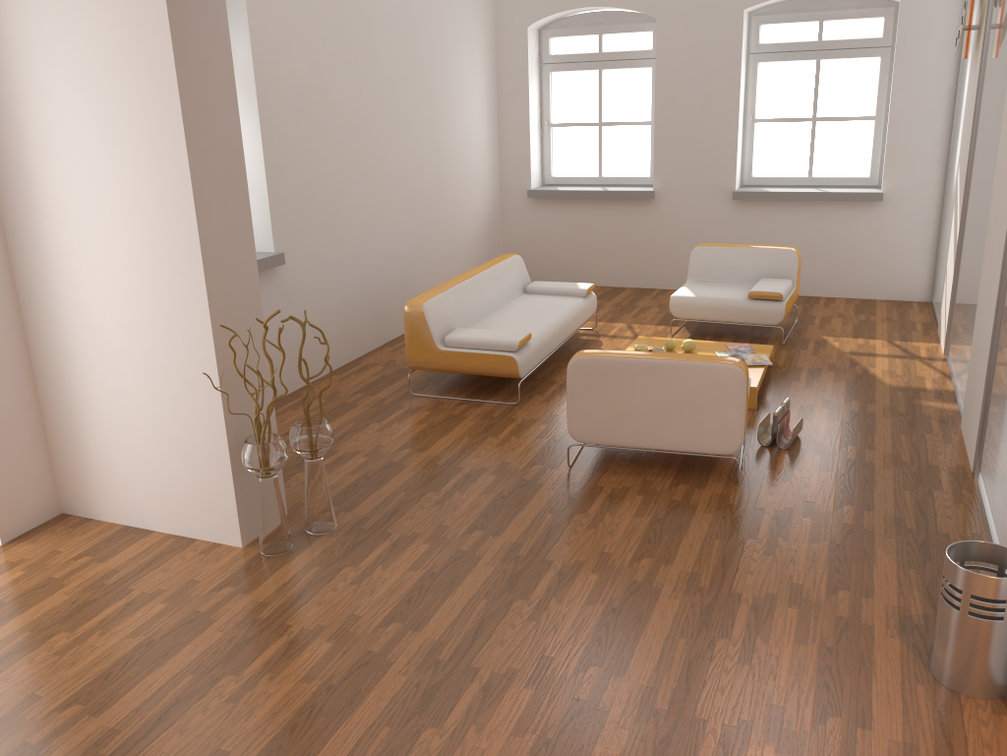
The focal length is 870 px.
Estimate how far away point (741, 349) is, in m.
6.29
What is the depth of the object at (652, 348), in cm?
619.0
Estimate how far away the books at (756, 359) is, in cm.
598.3
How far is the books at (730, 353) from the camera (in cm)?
615.0
